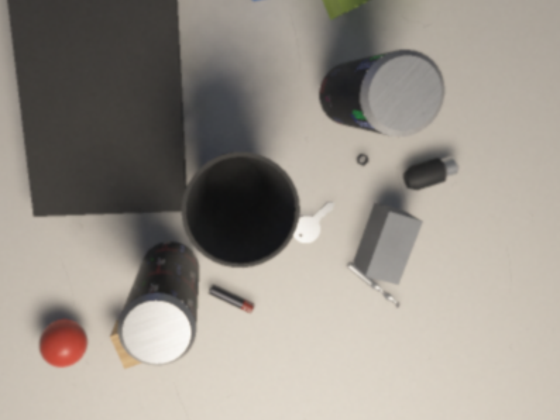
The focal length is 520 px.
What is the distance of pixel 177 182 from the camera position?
1.405ft

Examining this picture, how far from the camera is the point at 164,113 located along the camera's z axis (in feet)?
1.36

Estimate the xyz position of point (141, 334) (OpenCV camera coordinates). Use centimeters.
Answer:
(-9.2, 8.3, 33.9)

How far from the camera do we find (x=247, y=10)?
431 mm

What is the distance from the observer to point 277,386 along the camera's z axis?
51.0cm

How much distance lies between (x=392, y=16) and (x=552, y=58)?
0.15 metres

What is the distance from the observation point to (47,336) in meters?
0.43

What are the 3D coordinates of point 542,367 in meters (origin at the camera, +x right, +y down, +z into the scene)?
(0.260, 0.157, 0.543)

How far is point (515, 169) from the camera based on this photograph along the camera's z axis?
49.3cm

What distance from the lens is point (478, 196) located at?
19.45 inches

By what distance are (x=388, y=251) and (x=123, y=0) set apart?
0.29 m

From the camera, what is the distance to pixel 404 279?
1.649 ft
